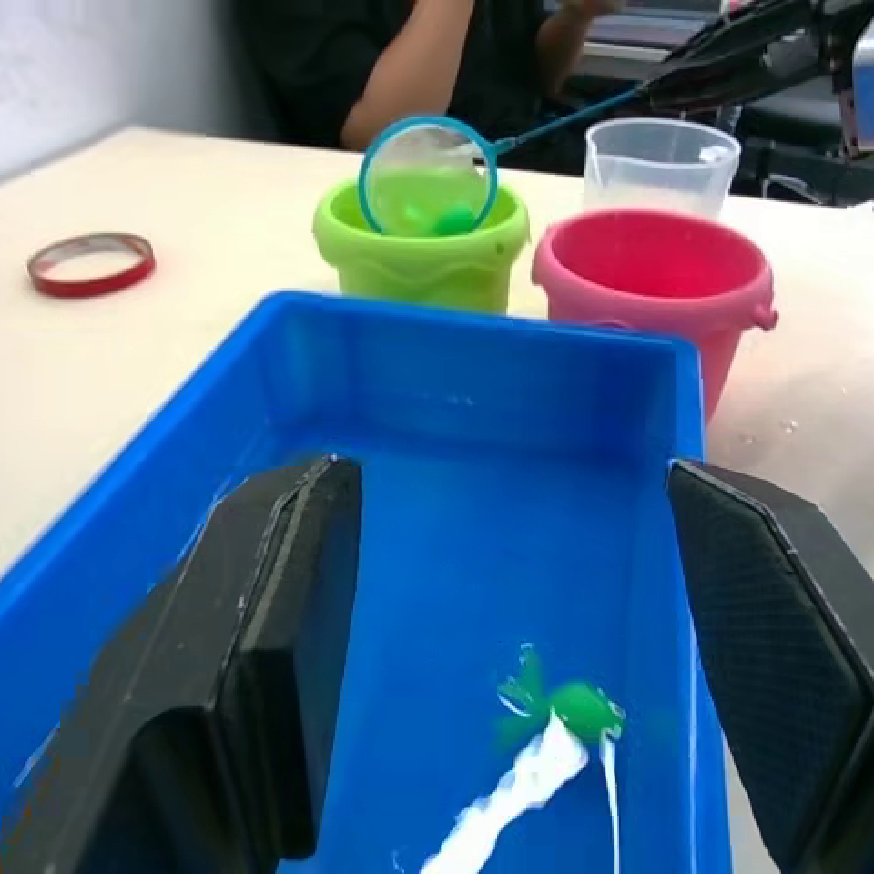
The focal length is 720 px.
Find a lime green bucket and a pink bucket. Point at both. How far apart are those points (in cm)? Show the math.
Lime green bucket: pixel (457, 272), depth ~ 32.4 cm
Pink bucket: pixel (652, 272), depth ~ 34.0 cm
Gap across the image ~ 9.2 cm
Depth gap = 34.0 - 32.4 = 1.6 cm
Straight-line distance = sqrt(gap across the image**2 + depth gap**2) = sqrt(9.2**2 + 1.6**2) = 9.3 cm
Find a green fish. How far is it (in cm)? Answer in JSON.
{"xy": [583, 709], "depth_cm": 20.2}
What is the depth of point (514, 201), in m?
0.340
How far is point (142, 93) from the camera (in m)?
0.781
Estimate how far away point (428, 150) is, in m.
0.347
